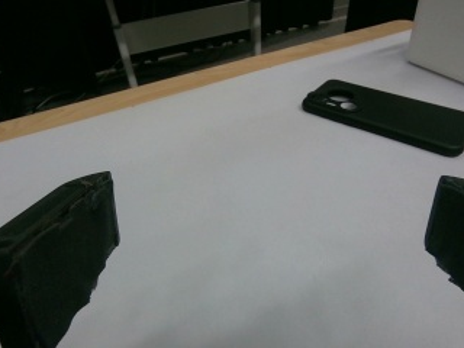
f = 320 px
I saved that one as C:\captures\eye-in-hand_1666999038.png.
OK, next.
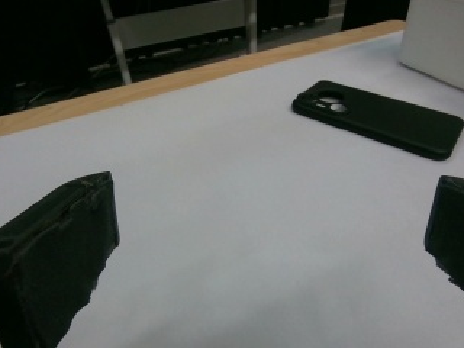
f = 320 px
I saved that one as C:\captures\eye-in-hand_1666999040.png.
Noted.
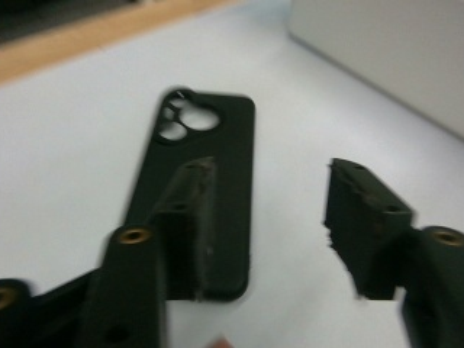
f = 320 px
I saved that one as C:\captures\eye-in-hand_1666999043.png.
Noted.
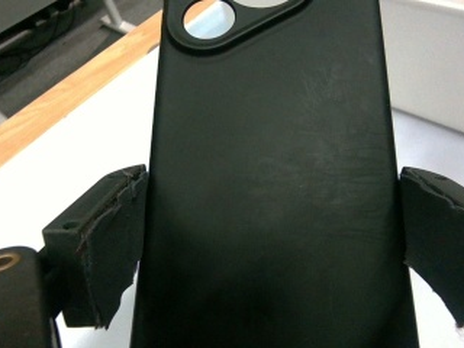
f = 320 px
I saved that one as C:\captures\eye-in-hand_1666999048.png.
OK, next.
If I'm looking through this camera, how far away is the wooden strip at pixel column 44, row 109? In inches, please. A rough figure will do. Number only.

15

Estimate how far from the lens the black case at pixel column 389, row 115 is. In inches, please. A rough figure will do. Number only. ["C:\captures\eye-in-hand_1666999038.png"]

13

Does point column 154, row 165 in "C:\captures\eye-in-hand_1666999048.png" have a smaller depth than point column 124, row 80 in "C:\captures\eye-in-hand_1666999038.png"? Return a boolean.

True

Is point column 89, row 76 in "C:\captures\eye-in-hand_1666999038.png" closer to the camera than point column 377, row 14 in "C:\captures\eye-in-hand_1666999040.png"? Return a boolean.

False

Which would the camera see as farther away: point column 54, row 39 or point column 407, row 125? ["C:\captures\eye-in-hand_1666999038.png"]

point column 54, row 39

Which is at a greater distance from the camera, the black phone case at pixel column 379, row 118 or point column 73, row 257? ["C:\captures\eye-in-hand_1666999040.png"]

black phone case at pixel column 379, row 118

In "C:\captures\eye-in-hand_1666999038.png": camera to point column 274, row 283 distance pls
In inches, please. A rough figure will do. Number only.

8

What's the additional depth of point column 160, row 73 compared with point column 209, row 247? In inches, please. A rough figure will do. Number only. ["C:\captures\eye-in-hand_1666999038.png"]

71

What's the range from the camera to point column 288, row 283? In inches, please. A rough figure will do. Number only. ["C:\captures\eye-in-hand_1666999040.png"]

8

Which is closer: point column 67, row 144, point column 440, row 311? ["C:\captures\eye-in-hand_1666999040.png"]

point column 440, row 311

